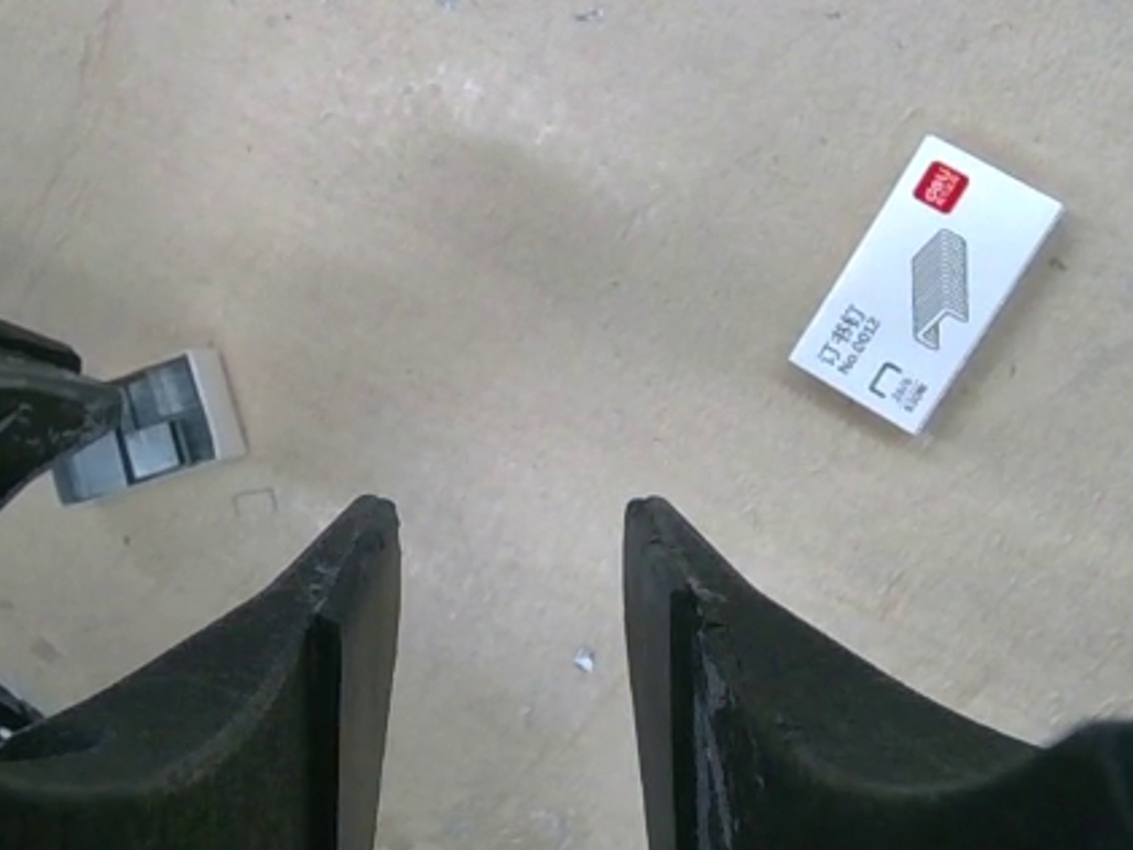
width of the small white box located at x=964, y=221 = 3.0 centimetres.
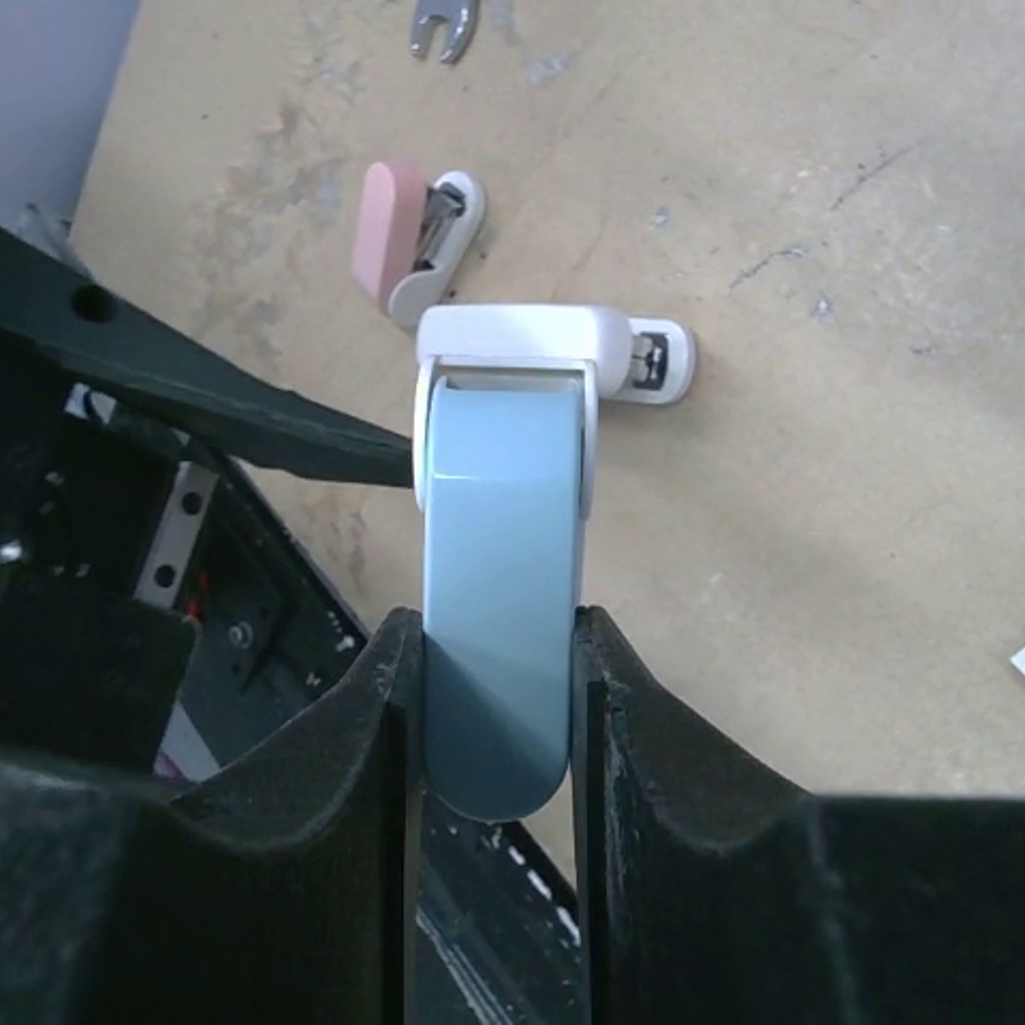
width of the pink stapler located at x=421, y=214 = 4.6 centimetres.
